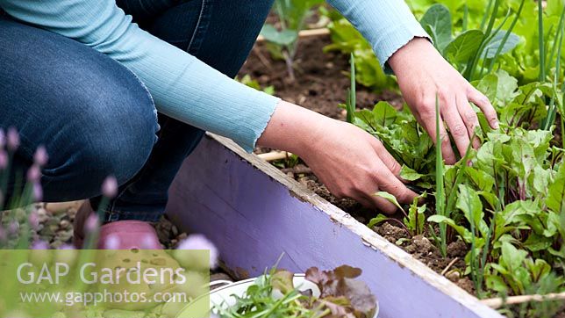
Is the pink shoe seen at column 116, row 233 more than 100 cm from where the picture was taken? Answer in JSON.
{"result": true}
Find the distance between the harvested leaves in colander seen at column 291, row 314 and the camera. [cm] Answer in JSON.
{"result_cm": 162.9}
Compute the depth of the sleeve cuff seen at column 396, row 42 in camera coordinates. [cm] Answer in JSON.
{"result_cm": 183.5}
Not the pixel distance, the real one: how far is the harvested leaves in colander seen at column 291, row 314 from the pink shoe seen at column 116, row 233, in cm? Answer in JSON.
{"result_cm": 48.9}
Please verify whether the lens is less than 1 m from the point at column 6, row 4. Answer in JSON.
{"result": false}
